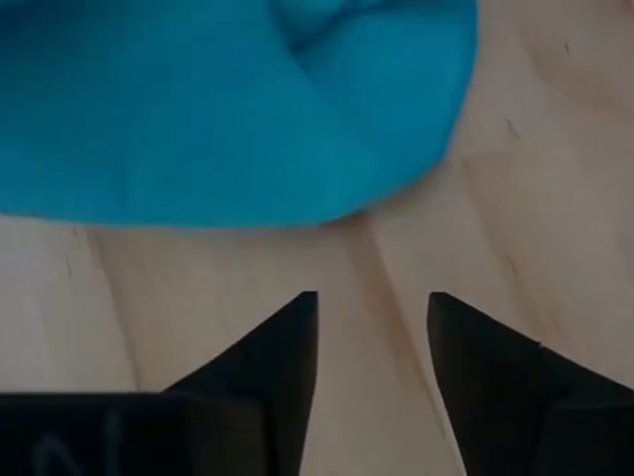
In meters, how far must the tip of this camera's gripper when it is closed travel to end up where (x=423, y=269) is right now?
0.082

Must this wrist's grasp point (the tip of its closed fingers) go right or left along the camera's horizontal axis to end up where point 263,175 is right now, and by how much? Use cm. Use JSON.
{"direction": "left", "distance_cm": 4.2}

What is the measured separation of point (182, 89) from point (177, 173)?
0.140 ft

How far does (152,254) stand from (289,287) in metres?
0.074

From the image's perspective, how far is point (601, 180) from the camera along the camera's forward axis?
0.556 feet

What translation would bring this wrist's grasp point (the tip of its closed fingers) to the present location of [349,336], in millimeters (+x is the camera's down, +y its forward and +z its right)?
(24, 81, -2)

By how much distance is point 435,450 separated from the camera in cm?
17.6

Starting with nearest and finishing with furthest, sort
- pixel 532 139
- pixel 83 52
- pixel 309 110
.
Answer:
pixel 532 139 → pixel 309 110 → pixel 83 52

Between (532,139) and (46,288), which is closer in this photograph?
(532,139)

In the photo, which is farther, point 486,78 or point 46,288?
point 46,288

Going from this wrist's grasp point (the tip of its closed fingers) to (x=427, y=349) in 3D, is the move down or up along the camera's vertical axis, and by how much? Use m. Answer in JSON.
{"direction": "down", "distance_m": 0.028}

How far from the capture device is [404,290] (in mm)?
186

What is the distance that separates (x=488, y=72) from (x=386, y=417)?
0.518 feet

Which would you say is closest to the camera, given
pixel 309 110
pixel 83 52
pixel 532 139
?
pixel 532 139

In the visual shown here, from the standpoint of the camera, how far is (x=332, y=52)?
20.3cm

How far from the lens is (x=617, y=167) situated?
0.552 ft

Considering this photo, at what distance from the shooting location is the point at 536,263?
173 mm

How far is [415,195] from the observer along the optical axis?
0.618 feet

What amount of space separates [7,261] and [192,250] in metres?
0.112

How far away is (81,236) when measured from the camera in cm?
23.1

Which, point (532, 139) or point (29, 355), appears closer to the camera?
point (532, 139)

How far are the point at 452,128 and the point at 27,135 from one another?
0.219m

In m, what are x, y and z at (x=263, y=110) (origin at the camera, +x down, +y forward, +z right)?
(-0.061, 0.208, -0.025)

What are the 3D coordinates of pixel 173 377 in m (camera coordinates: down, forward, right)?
(0.067, 0.210, -0.069)

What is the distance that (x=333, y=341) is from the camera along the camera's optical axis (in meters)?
0.192

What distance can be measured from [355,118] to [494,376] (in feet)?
0.491

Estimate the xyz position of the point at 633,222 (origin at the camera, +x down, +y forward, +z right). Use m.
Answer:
(-0.006, 0.165, 0.129)
